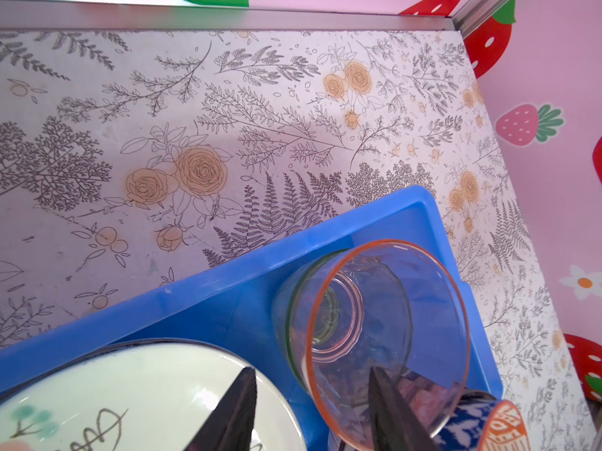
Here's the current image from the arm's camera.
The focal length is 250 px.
<question>How far does the camera sit from pixel column 473, row 274? (in m) Answer in JSON.</question>
<answer>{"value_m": 0.340}</answer>
<question>How far does the camera sit from pixel column 148, row 156? (in m) Answer in JSON.</question>
<answer>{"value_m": 0.204}</answer>
<question>How far does the camera sit from pixel column 76, row 325? (in m) Answer in JSON.</question>
<answer>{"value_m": 0.097}</answer>
<question>How far does the camera sit from pixel column 349, row 74? (in m) Answer in JSON.</question>
<answer>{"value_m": 0.303}</answer>
<question>How far does the camera sit from pixel column 133, row 26? (in m) Answer in JSON.</question>
<answer>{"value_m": 0.220}</answer>
<question>How far does the camera sit from pixel column 561, row 386? (in m) Answer in JSON.</question>
<answer>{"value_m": 0.389}</answer>
